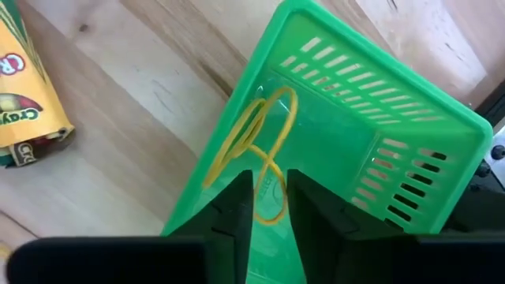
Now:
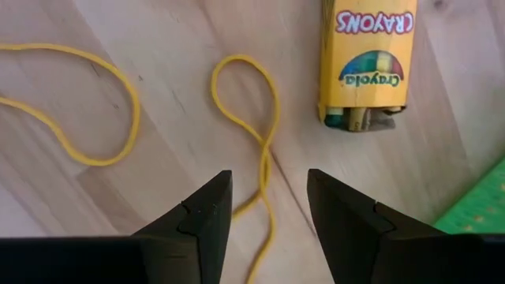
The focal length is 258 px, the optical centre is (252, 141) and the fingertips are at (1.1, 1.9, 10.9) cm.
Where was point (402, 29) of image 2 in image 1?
[11, 70]
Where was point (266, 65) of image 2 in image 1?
out of view
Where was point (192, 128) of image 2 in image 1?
out of view
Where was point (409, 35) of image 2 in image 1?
[26, 72]
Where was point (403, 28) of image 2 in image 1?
[13, 68]
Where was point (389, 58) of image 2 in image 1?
[11, 98]
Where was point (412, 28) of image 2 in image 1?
[25, 64]
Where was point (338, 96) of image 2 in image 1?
out of view
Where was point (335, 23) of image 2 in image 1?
out of view
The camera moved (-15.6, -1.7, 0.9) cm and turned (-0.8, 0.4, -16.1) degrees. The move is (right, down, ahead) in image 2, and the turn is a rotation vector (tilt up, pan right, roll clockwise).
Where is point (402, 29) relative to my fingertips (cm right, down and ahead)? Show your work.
Match in image 1: (11, 70)
Lens distortion: small
With the camera's turn undone = (11, 70) rotated by (0.8, -0.4, 16.1) degrees = (36, 0)
Parallax in x = 36 − 402 = -366 px
Pixels from centre = 36 − 252 = -216 px
Depth = (focal length × move right − pixels from centre × move ahead) / parallax = (258 × (-15.6) − (-216) × 0.9) / (-366) = (-4024.8 − (-194.4)) / (-366) = -3830.4 / (-366) = 10.5 cm
Right of the camera = (x − centre x) × depth / focal length = (402 − 252) × 10.5 / 258 = 6.1 cm
Down from the camera = (y − centre y) × depth / focal length = (29 − 141) × 10.5 / 258 = -4.6 cm
Offset = (right, down, depth) − fingertips = (6.1, -4.6, 10.5) − (1.1, 1.9, 10.9) = (5.0, -6.5, -0.4) cm
Would the fingertips close on that exact spot? no
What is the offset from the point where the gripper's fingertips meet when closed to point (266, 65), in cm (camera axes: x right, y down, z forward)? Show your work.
Match in image 1: out of view, so can't triangulate
Depth ≈ 11.5 cm
Right of the camera = (x − centre x) × depth / focal length = (266 − 252) × 11.5 / 258 = 0.6 cm
Down from the camera = (y − centre y) × depth / focal length = (65 − 141) × 11.5 / 258 = -3.4 cm
Offset = (right, down, depth) − fingertips = (0.6, -3.4, 11.5) − (1.1, 1.9, 10.9) = (-0.5, -5.3, 0.6) cm
Would the fingertips close on that exact spot? no
